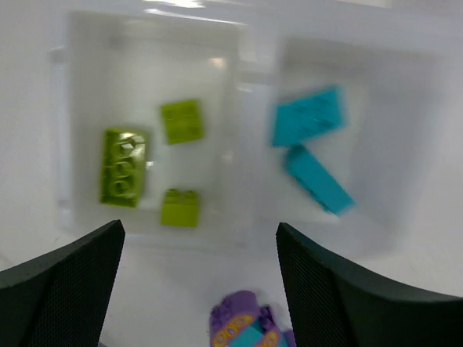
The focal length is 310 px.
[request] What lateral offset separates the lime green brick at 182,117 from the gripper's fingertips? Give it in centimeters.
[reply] 1.9 centimeters left
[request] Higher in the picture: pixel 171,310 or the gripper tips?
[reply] the gripper tips
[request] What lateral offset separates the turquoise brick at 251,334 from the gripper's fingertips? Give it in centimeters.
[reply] 4.5 centimeters right
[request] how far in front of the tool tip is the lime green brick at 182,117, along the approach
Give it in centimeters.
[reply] 12.4 centimeters
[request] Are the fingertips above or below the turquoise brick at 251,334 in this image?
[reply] above
